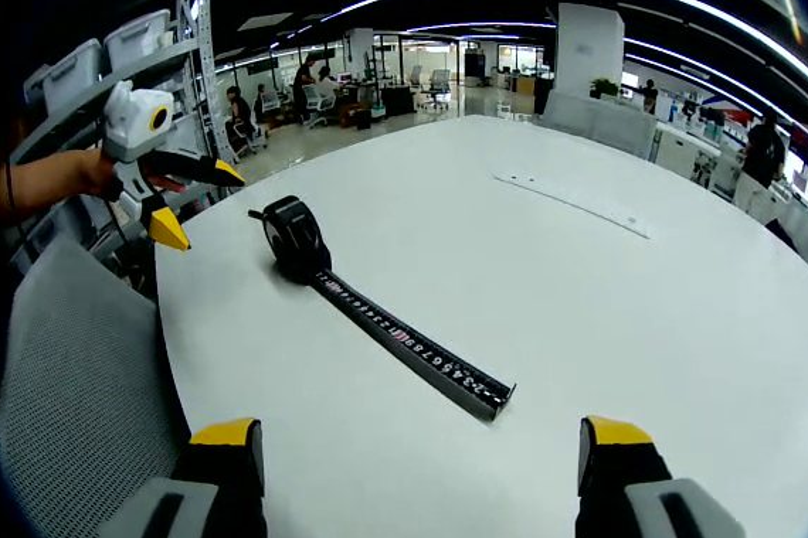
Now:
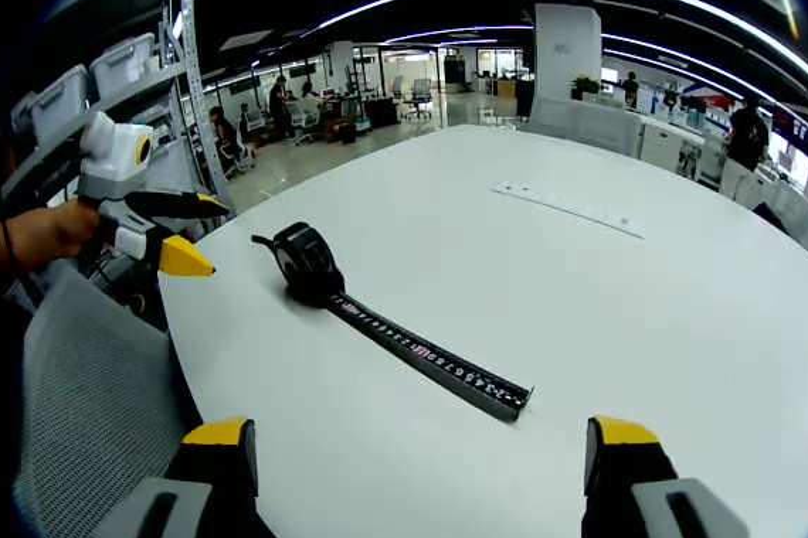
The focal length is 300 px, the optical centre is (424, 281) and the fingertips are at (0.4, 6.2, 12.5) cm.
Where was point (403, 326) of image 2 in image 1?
[384, 308]
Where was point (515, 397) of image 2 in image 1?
[494, 393]
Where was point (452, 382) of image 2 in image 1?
[429, 372]
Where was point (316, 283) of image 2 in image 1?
[302, 259]
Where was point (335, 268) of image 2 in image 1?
[321, 244]
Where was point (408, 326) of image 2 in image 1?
[390, 309]
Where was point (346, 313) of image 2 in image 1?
[329, 291]
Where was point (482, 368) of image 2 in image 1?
[462, 359]
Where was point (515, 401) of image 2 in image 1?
[494, 399]
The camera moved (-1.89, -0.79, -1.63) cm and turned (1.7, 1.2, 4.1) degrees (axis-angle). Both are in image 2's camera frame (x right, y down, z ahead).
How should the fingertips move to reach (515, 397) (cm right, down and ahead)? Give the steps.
Same point in image 1: (494, 393)
Lens distortion: too large to triangulate
Estimated depth ≈ 21.6 cm
Right of the camera ≈ 7.2 cm
Down from the camera ≈ 9.1 cm
From the fingertips = (right, down, depth) − fingertips = (7.2, 9.1, 21.6) − (0.4, 6.2, 12.5) = (6.8, 2.9, 9.1) cm
Between the fingers? no
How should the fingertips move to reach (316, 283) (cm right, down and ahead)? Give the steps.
Same point in image 1: (302, 259)
Lens distortion: too large to triangulate
Estimated depth ≈ 31.5 cm
Right of the camera ≈ -11.8 cm
Down from the camera ≈ 0.2 cm
From the fingertips = (right, down, depth) − fingertips = (-11.8, 0.2, 31.5) − (0.4, 6.2, 12.5) = (-12.2, -6.0, 19.0) cm
Between the fingers? no
